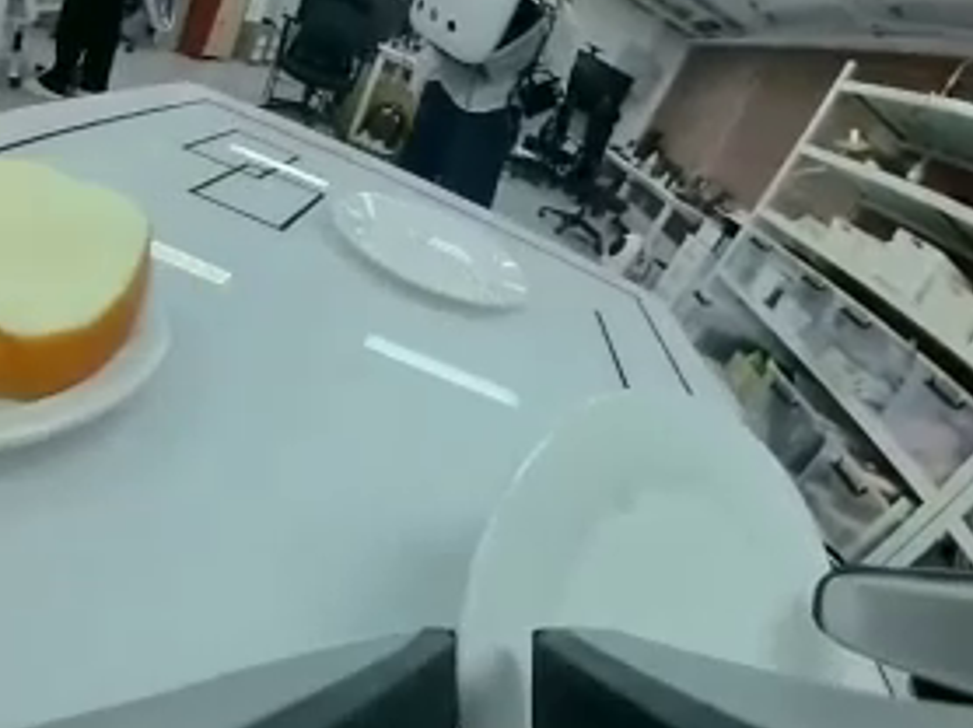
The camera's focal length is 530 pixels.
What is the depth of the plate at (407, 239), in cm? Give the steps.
True span: about 15.7 cm
Edge pixels: (333, 207), (526, 289)
Apparent span = sqrt((526 - 333)^2 + (289 - 207)^2) = 210 px
Distance from the camera = focal length * true span / apparent span = 530 * 15.7 / 210 = 39.6 cm
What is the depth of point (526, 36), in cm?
130.5
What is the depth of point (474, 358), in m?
0.290
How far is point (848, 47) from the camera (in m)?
3.425
